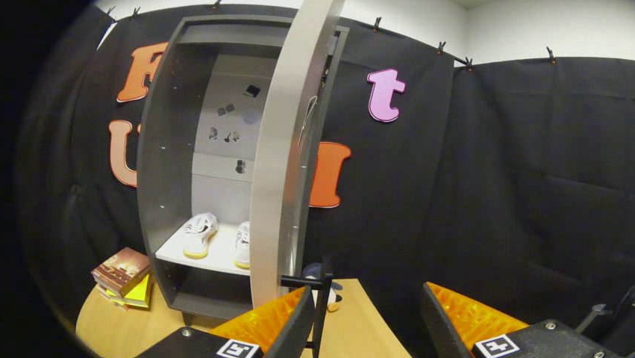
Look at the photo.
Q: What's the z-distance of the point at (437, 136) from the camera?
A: Close to 983 millimetres.
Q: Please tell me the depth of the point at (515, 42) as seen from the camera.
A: It's about 793 millimetres away.
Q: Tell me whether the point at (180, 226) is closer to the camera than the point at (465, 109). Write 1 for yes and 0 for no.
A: 1
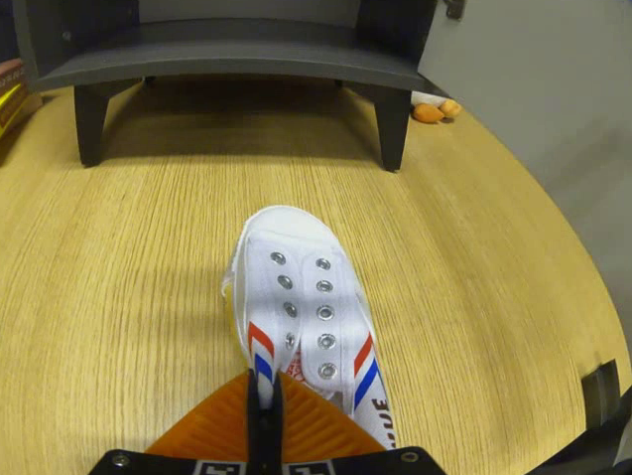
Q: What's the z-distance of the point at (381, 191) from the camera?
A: Close to 292 millimetres.
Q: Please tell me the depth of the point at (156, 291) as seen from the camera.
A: It's about 194 millimetres away.
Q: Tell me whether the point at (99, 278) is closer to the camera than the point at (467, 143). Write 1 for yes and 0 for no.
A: 1
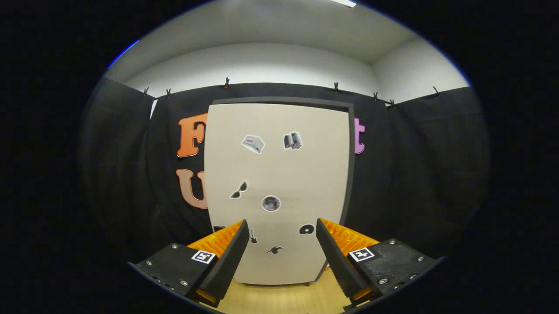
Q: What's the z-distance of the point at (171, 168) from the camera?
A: Close to 708 millimetres.
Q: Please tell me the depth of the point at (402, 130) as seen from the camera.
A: It's about 719 millimetres away.
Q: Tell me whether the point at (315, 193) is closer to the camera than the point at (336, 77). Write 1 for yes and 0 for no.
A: 1
